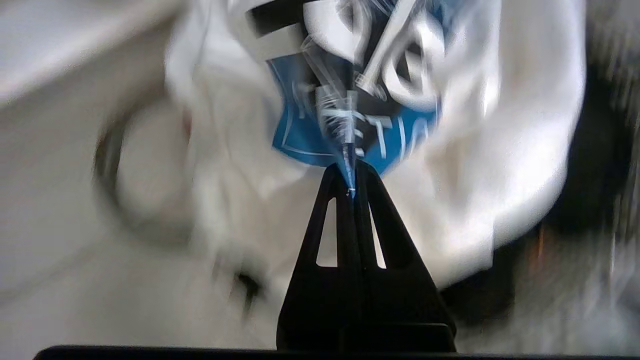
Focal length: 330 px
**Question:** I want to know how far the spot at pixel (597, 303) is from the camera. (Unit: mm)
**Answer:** About 267 mm.

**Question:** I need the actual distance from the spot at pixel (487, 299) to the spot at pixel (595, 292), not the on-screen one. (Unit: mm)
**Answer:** About 87 mm.

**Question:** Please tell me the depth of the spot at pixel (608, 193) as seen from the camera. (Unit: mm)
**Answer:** About 266 mm.

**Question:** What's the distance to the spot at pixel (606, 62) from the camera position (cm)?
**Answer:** About 24.9 cm.

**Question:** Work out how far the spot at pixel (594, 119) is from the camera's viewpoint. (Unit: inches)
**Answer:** About 9.9 in.

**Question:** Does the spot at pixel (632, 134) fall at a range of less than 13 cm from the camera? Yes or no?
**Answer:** No.

